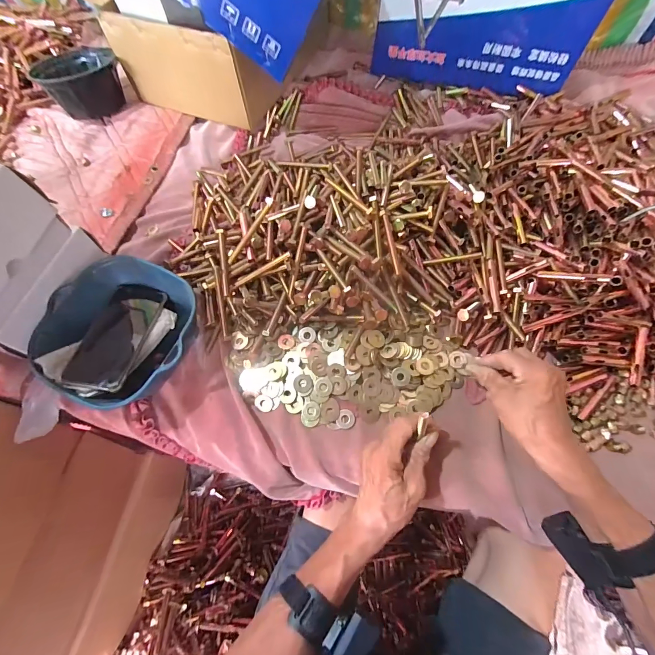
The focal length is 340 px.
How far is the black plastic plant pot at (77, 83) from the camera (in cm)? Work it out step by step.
Endpoints: (30, 78), (119, 78)
Physical span ≈ 18.4 cm
Apparent span = 119 - 30 = 89 px
Depth = focal length · physical span / apparent span = 340 · 18.4 / 89 = 70.3 cm
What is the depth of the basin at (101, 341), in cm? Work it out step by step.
Endpoints: (151, 263), (76, 402)
Physical span ≈ 21.6 cm
Apparent span = √((151 - 76)² + (402 - 263)²) = 158 px
Depth = focal length · physical span / apparent span = 340 · 21.6 / 158 = 46.5 cm
